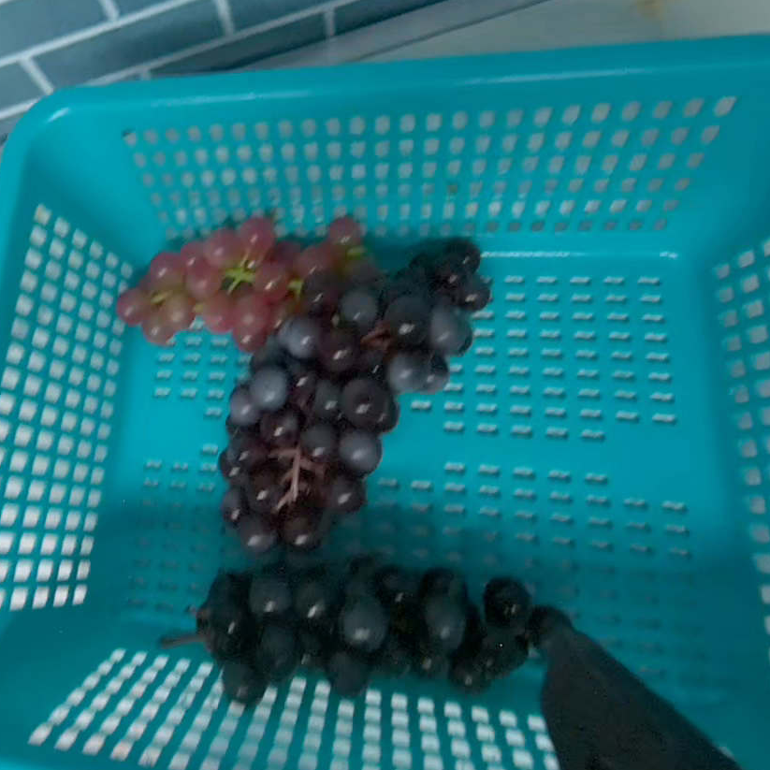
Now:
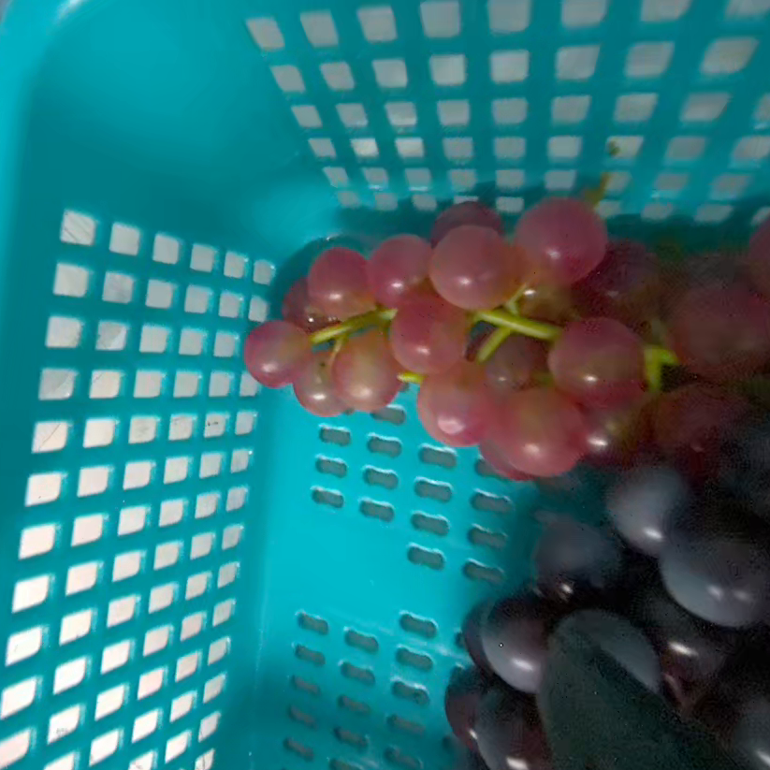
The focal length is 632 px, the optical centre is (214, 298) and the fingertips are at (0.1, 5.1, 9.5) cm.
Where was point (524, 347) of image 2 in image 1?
[246, 287]
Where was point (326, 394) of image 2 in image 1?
[159, 328]
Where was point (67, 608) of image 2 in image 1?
[19, 425]
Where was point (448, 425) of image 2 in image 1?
[221, 322]
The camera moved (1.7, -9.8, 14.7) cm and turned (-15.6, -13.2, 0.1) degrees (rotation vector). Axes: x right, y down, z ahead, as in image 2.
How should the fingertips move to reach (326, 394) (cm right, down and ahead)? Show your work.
Same point in image 1: (159, 328)
Lens distortion: small
Without the rotation = (159, 328) rotated by (15.6, 13.2, -0.1) degrees = (307, 152)
Parallax in y = 152 - 394 = -242 px
Pixels from centre = 152 - 298 = -146 px
Depth = (focal length × move down - pixels from centre × move ahead) / parallax = (632 × (-9.8) - (-146) × 14.7) / (-242) = (-6193.6 - (-2146.2)) / (-242) = -4047.4 / (-242) = 16.7 cm
Right of the camera = (x - centre x) × depth / focal length = (326 - 214) × 16.7 / 632 = 3.0 cm
Down from the camera = (y - centre y) × depth / focal length = (394 - 298) × 16.7 / 632 = 2.5 cm
Offset = (right, down, depth) - fingertips = (3.0, 2.5, 16.7) - (0.1, 5.1, 9.5) = (2.9, -2.6, 7.2) cm
Between the fingers? no
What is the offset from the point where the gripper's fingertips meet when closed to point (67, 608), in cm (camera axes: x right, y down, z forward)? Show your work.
Same point in image 1: (19, 425)
Lens distortion: small
Without the rotation = (19, 425) rotated by (15.6, 13.2, -0.1) degrees = (173, 249)
Parallax in y = 249 - 608 = -359 px
Pixels from centre = 249 - 298 = -49 px
Depth = (focal length × move down - pixels from centre × move ahead) / parallax = (632 × (-9.8) - (-49) × 14.7) / (-359) = (-6193.6 - (-720.3)) / (-359) = -5473.3 / (-359) = 15.2 cm
Right of the camera ≈ -3.5 cm
Down from the camera ≈ 7.0 cm
Offset = (right, down, depth) - fingertips = (-3.5, 7.0, 15.2) - (0.1, 5.1, 9.5) = (-3.6, 1.9, 5.7) cm
Between the fingers? no
